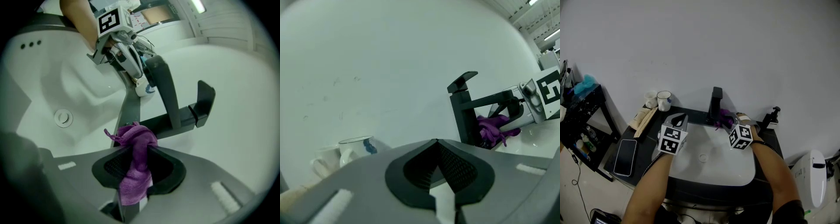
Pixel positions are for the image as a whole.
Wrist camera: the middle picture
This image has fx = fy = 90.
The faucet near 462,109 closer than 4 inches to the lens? no
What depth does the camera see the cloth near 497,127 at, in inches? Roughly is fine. 7 inches
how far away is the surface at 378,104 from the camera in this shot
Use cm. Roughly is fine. 23 centimetres
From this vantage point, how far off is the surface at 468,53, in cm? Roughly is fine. 30 centimetres
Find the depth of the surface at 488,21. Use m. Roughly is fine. 0.38 metres
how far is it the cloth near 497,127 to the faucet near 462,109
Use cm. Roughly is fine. 10 centimetres
